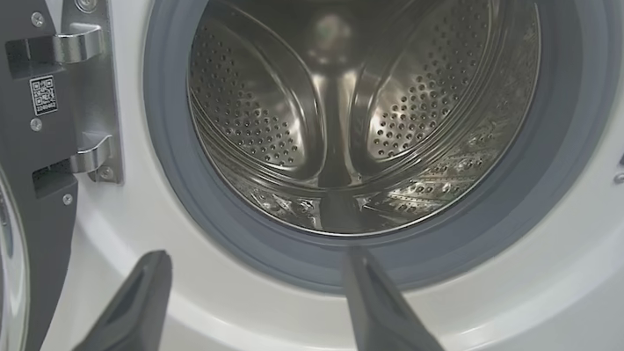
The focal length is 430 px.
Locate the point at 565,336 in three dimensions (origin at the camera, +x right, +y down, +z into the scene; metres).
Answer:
(0.224, 0.143, 0.406)

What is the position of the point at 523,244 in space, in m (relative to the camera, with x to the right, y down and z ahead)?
(0.173, 0.057, 0.377)

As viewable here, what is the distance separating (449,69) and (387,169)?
0.168 m

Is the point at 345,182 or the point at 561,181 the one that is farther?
the point at 345,182

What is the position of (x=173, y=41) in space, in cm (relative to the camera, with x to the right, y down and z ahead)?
(-8.7, -8.4, 26.7)

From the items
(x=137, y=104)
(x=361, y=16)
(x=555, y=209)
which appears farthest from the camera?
(x=361, y=16)

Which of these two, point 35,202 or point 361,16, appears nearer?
point 35,202

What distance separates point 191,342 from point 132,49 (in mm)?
258

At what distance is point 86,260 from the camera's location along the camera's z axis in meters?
0.330

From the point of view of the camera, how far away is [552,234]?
371 millimetres

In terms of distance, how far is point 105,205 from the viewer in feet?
1.058

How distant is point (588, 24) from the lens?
285mm

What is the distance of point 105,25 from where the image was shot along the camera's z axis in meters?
0.257

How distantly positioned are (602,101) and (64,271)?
383mm

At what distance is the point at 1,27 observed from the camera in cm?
18.9

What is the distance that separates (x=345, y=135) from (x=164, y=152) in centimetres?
40.0

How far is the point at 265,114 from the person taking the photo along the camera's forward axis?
640 mm

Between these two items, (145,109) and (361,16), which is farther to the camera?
(361,16)

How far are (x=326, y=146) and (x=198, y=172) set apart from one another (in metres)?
0.376

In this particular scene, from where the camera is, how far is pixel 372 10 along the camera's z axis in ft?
1.912

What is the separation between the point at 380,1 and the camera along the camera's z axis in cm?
57.7

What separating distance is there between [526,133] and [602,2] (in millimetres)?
107

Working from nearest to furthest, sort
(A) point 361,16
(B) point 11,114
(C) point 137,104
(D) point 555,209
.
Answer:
(B) point 11,114 < (C) point 137,104 < (D) point 555,209 < (A) point 361,16
